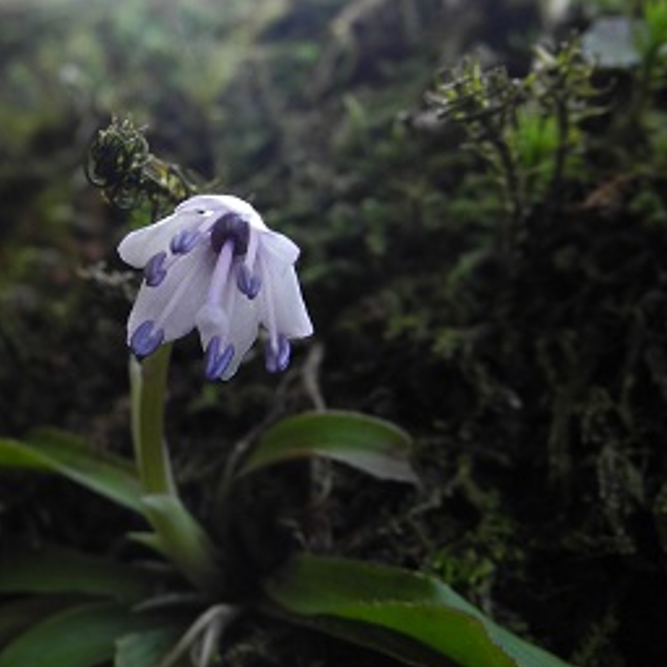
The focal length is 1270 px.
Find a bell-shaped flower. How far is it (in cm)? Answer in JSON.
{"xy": [217, 285], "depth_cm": 11.2}
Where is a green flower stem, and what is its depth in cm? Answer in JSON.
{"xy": [162, 480], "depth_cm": 13.6}
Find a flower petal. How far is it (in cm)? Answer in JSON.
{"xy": [175, 295], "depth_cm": 11.5}
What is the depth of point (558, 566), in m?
0.13
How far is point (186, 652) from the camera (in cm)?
13.1
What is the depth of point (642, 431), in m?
0.13
